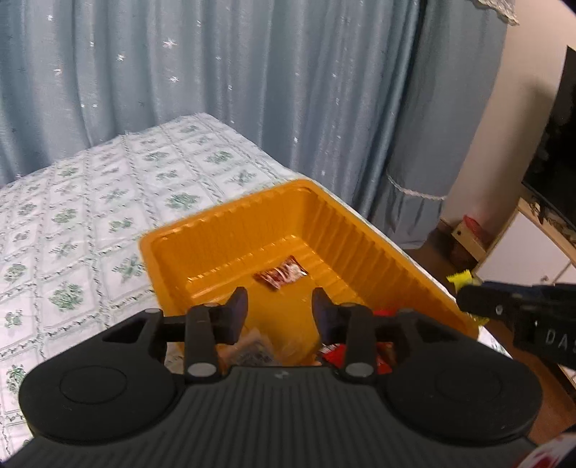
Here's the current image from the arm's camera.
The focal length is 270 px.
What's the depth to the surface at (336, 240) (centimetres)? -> Its depth is about 30.6 cm.
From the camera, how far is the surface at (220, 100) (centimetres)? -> Roughly 77.0 cm from the viewpoint.
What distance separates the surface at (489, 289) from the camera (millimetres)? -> Approximately 119 mm.
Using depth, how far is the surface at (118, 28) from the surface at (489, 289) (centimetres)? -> About 82.3 cm apart.
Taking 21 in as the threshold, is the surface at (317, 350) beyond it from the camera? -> Nope
